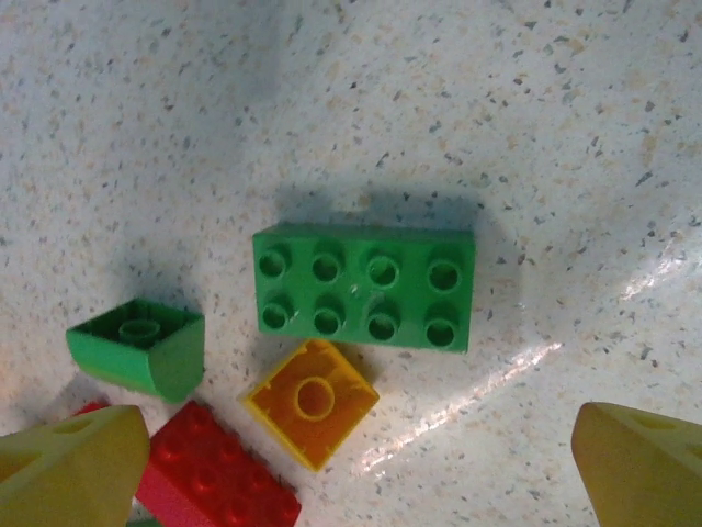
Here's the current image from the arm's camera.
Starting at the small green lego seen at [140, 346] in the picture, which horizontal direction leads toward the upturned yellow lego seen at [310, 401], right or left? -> right
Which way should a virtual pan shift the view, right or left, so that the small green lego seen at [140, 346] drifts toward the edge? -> right
